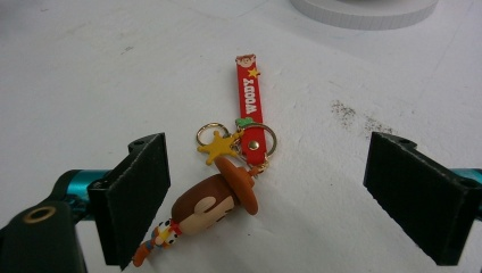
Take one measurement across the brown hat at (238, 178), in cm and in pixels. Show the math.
Physical size ≈ 3.1 cm
Edge pixels: (224, 157), (257, 207)
Size in the image = √((257 − 224)² + (207 − 157)²) = 60 px
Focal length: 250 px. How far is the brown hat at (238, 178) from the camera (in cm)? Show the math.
Depth = focal length × physical size / size in the image = 250 × 3.1 / 60 = 12.9 cm
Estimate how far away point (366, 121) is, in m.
0.180
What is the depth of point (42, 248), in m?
0.047
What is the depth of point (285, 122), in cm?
18.5
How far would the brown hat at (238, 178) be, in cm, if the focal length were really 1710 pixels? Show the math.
Depth = focal length × physical size / size in the image = 1710 × 3.1 / 60 = 88.3 cm
